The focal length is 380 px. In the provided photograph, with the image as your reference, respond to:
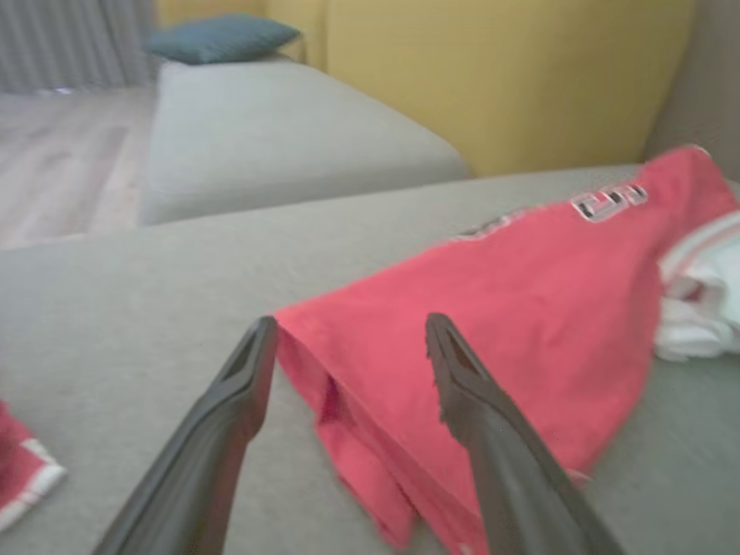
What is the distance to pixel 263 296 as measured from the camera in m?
0.265

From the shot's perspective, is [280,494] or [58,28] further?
[58,28]

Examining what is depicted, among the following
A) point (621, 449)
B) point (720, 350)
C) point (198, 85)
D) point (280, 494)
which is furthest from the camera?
point (198, 85)

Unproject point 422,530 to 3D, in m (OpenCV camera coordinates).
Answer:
(0.022, 0.108, 0.155)

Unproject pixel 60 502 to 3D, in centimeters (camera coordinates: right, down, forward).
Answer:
(-13.8, 10.0, 15.1)

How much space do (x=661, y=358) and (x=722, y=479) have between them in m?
0.074

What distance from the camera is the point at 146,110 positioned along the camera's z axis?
2268 mm

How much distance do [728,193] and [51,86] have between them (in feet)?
13.054

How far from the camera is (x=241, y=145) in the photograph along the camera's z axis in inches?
23.84

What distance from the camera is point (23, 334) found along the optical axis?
230mm

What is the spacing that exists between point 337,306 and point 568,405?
4.98 inches

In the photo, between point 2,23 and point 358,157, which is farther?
point 2,23

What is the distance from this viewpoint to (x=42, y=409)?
0.608ft

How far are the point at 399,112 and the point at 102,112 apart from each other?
7.524ft

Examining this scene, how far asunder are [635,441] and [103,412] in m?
0.279

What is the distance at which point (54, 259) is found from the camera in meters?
0.311

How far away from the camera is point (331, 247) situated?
0.322 meters

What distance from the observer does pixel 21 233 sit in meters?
1.041

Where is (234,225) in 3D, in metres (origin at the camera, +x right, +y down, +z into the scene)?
(-0.132, -0.051, 0.362)

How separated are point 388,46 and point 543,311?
98.6 centimetres

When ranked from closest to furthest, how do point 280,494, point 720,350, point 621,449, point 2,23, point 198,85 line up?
point 280,494
point 621,449
point 720,350
point 198,85
point 2,23

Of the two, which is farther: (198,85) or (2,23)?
(2,23)

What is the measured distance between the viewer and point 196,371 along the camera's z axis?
0.688ft
